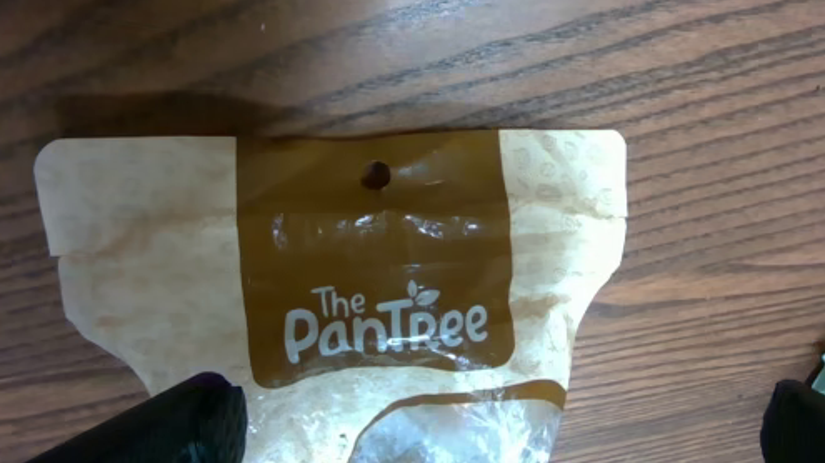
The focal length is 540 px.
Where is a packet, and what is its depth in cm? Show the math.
Location: (370, 272)
Endpoints: (75, 324), (578, 319)
Size in pixels = √((578 - 75)² + (324 - 319)²) = 503 px
True size ≈ 13.9 cm
Depth = focal length · true size / size in pixels = 540 · 13.9 / 503 = 14.9 cm
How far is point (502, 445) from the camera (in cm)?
16.8
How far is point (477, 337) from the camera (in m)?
0.148
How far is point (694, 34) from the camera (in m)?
0.162
